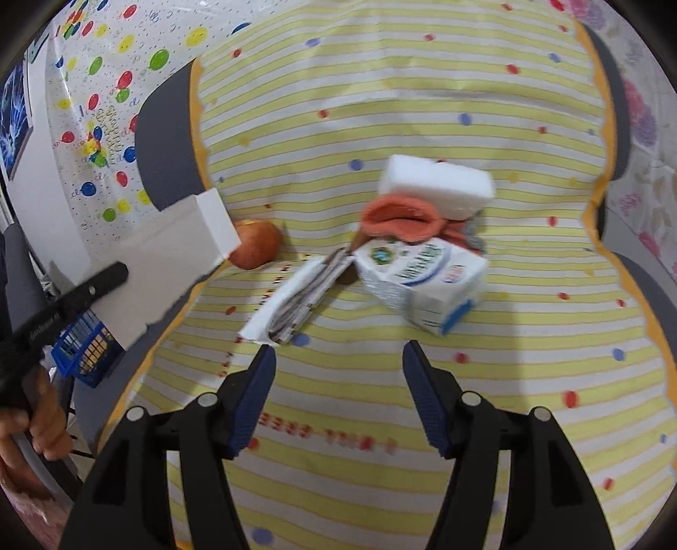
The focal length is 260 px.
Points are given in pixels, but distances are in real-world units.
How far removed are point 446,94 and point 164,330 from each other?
0.435 metres

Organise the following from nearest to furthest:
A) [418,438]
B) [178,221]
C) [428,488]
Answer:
[428,488] → [418,438] → [178,221]

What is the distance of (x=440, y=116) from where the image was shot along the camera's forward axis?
213 millimetres

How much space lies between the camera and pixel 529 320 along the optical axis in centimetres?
18.0

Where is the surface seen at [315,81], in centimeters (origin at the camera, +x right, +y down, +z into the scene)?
(-2.4, -21.6, 21.4)

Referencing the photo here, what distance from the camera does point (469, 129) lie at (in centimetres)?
21.4

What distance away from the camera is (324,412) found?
0.160 metres

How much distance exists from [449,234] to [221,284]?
0.288 m

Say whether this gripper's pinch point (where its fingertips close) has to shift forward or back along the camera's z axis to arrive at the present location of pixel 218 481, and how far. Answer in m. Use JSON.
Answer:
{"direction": "back", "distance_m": 0.085}

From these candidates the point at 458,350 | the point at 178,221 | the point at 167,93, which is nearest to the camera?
the point at 458,350

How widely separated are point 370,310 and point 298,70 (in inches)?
10.41

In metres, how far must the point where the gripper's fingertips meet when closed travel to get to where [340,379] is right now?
0.057

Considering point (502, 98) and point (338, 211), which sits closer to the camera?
point (502, 98)

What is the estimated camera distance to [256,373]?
92mm

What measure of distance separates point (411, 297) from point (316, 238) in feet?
0.611

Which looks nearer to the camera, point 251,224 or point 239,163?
point 239,163

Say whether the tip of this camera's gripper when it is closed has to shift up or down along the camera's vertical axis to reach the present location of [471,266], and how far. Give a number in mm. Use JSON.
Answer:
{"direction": "up", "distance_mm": 51}

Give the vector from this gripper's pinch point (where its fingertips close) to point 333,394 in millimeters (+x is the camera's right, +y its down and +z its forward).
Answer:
(-4, 38, 39)

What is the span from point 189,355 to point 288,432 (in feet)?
0.499

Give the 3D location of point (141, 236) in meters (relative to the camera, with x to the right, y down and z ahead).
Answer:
(-0.170, -0.043, 0.175)

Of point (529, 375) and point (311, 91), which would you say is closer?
point (529, 375)

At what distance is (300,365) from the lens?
19.3 cm

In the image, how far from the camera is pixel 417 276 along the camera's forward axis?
7.85 inches

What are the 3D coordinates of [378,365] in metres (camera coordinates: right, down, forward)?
(0.029, 0.057, 0.179)

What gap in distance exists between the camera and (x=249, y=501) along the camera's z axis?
0.119 meters

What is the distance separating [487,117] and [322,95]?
178 mm

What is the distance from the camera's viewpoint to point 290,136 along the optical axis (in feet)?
0.837
